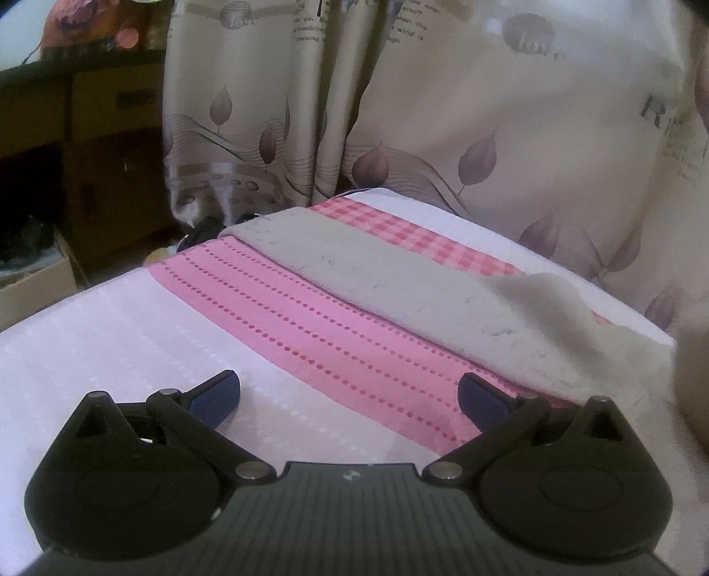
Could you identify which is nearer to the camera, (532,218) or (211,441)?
(211,441)

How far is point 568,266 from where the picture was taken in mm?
427

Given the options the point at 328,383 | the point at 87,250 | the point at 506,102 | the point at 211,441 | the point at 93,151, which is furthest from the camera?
the point at 87,250

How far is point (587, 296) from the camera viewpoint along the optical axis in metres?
0.36

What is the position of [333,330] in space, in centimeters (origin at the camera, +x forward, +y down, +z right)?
(20.9, 2.3, -1.1)

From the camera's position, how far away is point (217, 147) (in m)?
0.66

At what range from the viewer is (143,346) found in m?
0.16

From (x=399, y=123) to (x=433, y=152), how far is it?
69mm

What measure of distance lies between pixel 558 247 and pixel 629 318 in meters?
0.16

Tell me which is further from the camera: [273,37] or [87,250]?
[87,250]

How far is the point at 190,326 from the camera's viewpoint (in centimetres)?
18.2

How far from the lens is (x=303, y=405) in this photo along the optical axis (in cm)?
15.6

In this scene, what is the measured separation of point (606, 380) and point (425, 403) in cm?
15.5

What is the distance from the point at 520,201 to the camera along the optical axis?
435 mm

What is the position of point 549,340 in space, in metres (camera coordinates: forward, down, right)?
(0.228, 0.037, 0.158)

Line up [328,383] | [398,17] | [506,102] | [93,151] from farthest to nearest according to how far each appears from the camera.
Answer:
[93,151], [506,102], [398,17], [328,383]

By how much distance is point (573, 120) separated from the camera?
33.8cm

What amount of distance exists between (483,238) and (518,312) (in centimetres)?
20.5

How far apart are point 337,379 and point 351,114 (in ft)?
1.37

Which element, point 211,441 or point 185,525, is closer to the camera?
point 185,525

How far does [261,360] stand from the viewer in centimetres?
17.5

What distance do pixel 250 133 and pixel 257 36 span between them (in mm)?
223

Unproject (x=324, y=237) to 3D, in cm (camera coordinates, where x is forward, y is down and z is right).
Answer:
(30.6, -5.3, -2.4)
